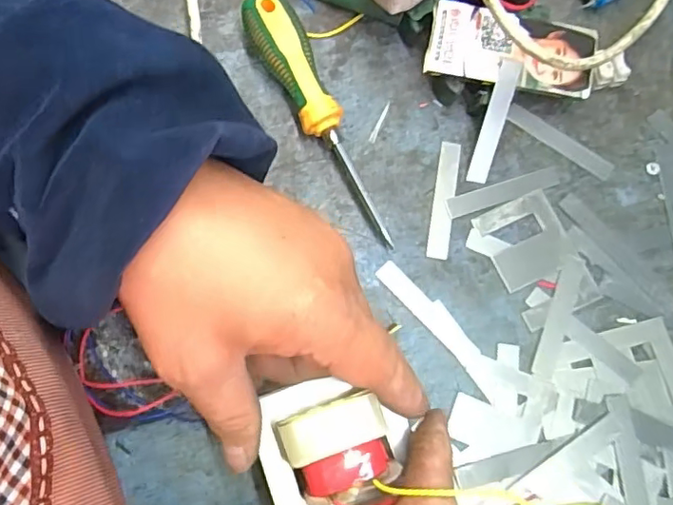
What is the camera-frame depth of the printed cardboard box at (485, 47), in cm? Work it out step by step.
Edges: (426, 48), (592, 75)
Physical size parallel to the image plane ≈ 8.9 cm
Size in the image = √((592 − 426)² + (75 − 48)²) = 168 px
Focal length ≈ 580 px
Distance = focal length × physical size / size in the image = 580 × 8.9 / 168 = 30.7 cm
